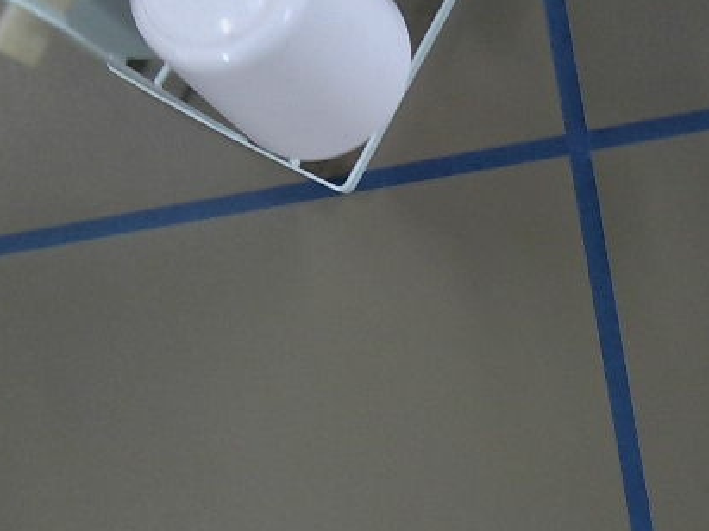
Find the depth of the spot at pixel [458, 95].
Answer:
~38.0 centimetres
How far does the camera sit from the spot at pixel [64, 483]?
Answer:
~40.9 centimetres
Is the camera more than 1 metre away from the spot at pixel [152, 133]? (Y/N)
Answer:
N
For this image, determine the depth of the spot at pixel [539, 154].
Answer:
~37.3 centimetres
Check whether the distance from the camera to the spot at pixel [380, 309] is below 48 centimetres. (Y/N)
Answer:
Y
